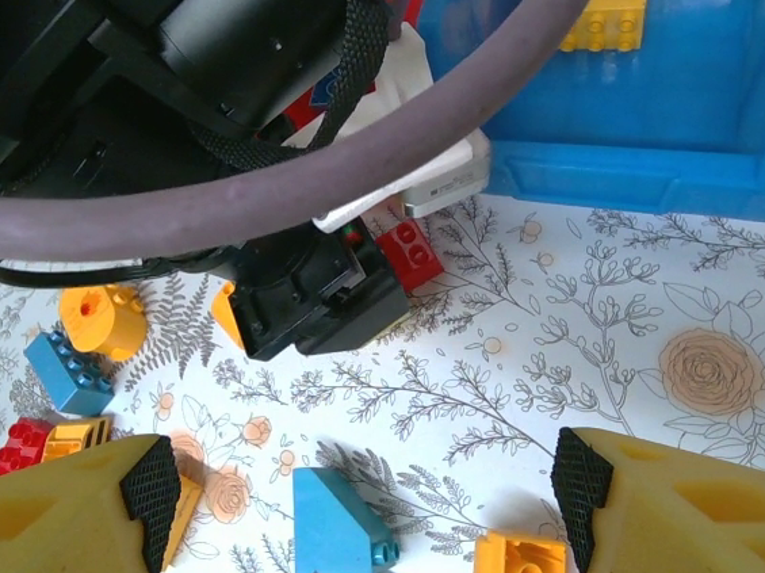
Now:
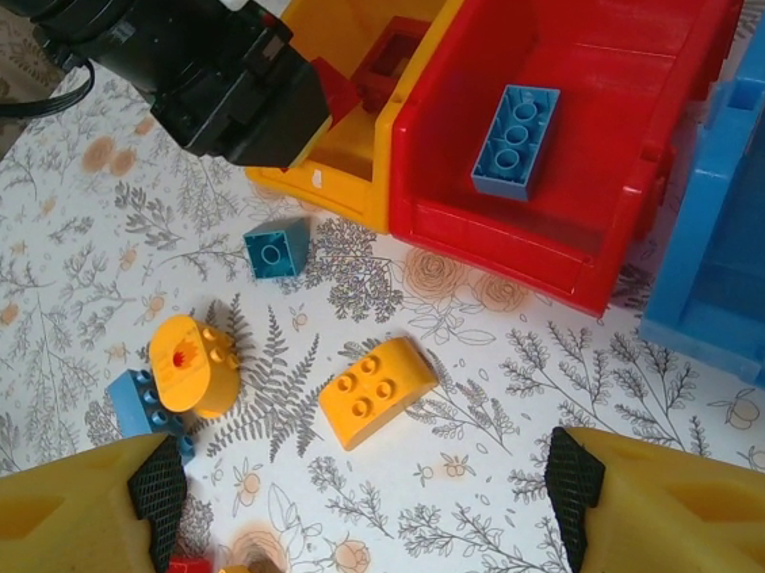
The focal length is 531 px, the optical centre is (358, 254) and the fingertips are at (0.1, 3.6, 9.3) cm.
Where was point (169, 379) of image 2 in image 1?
[79, 328]
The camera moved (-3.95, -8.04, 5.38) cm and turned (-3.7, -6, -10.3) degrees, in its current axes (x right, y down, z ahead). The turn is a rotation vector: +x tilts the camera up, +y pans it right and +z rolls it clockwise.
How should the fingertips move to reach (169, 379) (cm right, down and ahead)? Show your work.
In image 1: (79, 328)
Lens distortion: small
Without the rotation = (79, 328) rotated by (3.7, 6, 10.3) degrees = (142, 247)
Shift in y = 247 − 379 = -132 px
Pixels from centre = 247 − 254 = -7 px
Depth = (focal length × move down − pixels from centre × move ahead) / shift = (531 × (-8.04) − (-7) × 5.38) / (-132) = (-4269.24 − (-37.66)) / (-132) = -4231.58 / (-132) = 32.1 cm
Right of the camera = (x − centre x) × depth / focal length = (169 − 358) × 32.1 / 531 = -11.4 cm
Down from the camera = (y − centre y) × depth / focal length = (379 − 254) × 32.1 / 531 = 7.6 cm
From the fingertips = (right, down, depth) − fingertips = (-11.4, 7.6, 32.1) − (0.1, 3.6, 9.3) = (-11.5, 4.0, 22.8) cm
Would the fingertips close on that exact spot? no
